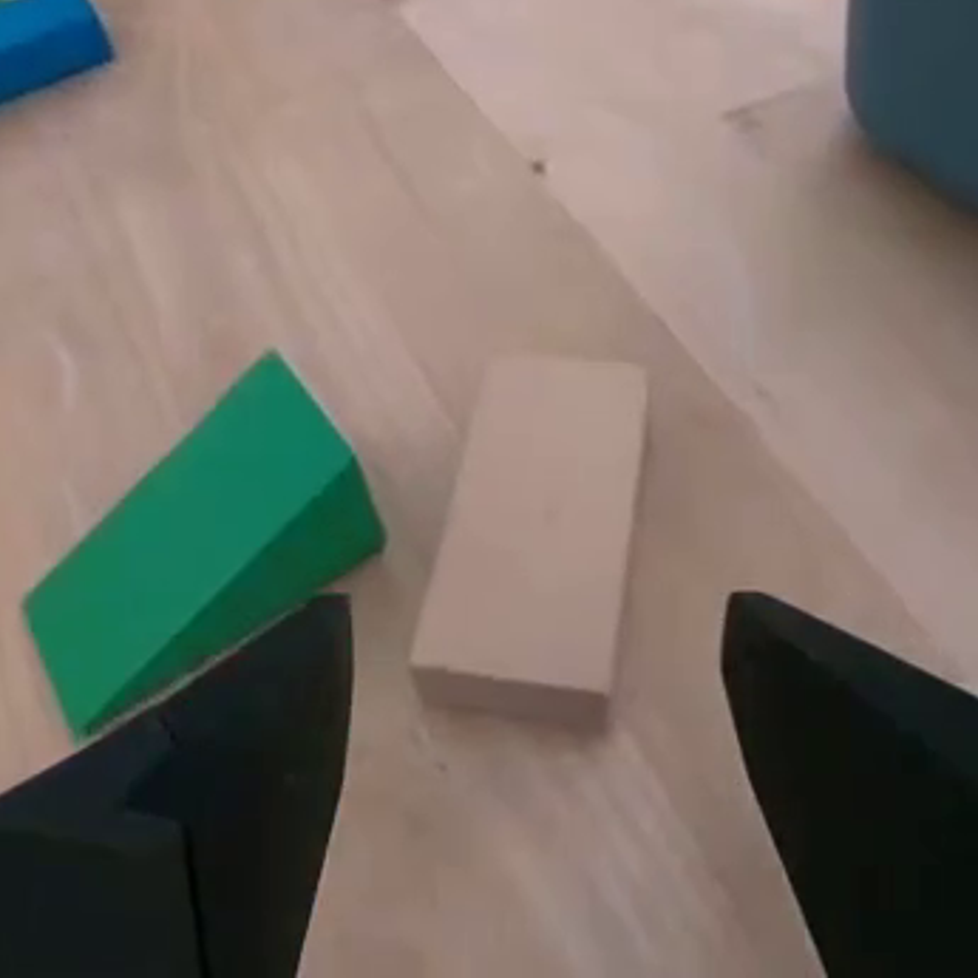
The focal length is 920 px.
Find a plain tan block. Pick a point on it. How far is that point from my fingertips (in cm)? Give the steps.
Where the fingertips would meet: at (534, 627), depth ≈ 10.9 cm
Plain tan block: at (514, 650), depth ≈ 13.0 cm
Forward = object depth − fingertip depth = 13.0 − 10.9 = 2.1 cm
Right of the fingertips ≈ -0.1 cm
Down from the fingertips ≈ 0.7 cm
Distance = √(forward² + right² + down²) = √(2.1² + (-0.1)² + 0.7²) = 2.2 cm
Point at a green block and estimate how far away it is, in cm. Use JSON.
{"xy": [245, 523], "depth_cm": 14.3}
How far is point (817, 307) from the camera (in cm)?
17.6
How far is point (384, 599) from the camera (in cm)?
15.2
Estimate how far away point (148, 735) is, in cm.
6.9
